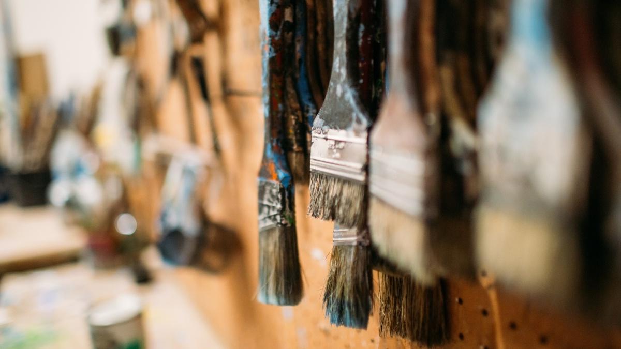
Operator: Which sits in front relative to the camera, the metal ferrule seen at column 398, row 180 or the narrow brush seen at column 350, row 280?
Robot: The metal ferrule
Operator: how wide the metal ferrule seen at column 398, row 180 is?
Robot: ~4.6 cm
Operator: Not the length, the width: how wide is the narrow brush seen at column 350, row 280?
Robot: ~3.0 cm
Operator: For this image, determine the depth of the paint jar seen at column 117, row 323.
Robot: ~74.1 cm
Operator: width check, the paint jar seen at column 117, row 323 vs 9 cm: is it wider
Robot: Nope
